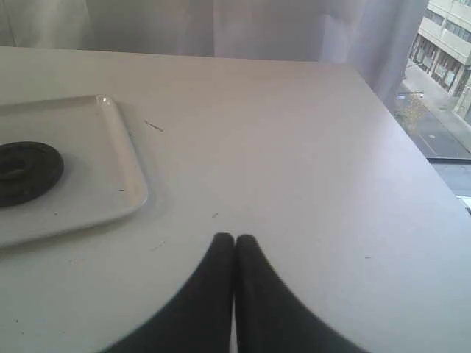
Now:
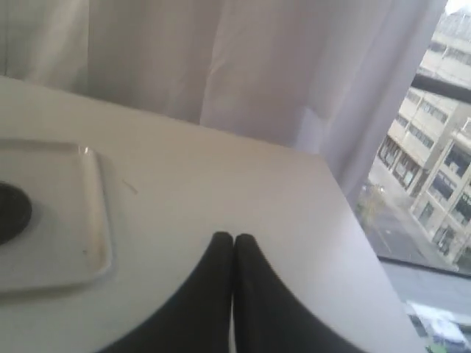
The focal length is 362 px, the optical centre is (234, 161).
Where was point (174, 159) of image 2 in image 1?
[193, 95]
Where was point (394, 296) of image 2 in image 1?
[444, 187]
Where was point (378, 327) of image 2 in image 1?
[429, 218]
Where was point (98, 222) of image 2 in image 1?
[129, 163]
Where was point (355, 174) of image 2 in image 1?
[388, 77]
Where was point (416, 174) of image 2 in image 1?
[458, 72]
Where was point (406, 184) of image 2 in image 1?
[448, 84]
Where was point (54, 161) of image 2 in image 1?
[76, 115]
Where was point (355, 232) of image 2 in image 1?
[394, 132]
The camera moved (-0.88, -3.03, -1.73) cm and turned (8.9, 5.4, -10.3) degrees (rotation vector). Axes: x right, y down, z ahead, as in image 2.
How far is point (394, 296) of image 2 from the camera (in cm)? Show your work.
Match in image 1: (444, 187)
Lens distortion: small
With the camera's turn undone = (444, 187) rotated by (-8.9, -5.4, 10.3) degrees = (394, 276)
Disparity in y = 276 - 296 = -20 px
Pixels from centre = 276 - 161 = 115 px
Depth = (focal length * move down - pixels from centre * move ahead) / disparity = (362 * (-3.03) - 115 * (-1.73)) / (-20) = (-1096.86 - (-198.95)) / (-20) = -897.91 / (-20) = 44.9 cm
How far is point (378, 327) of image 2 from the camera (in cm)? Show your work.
Match in image 1: (429, 218)
Lens distortion: small
With the camera's turn undone = (429, 218) rotated by (-8.9, -5.4, 10.3) degrees = (376, 305)
Disparity in y = 305 - 327 = -22 px
Pixels from centre = 305 - 161 = 144 px
Depth = (focal length * move down - pixels from centre * move ahead) / disparity = (362 * (-3.03) - 144 * (-1.73)) / (-22) = (-1096.86 - (-249.12)) / (-22) = -847.74 / (-22) = 38.5 cm
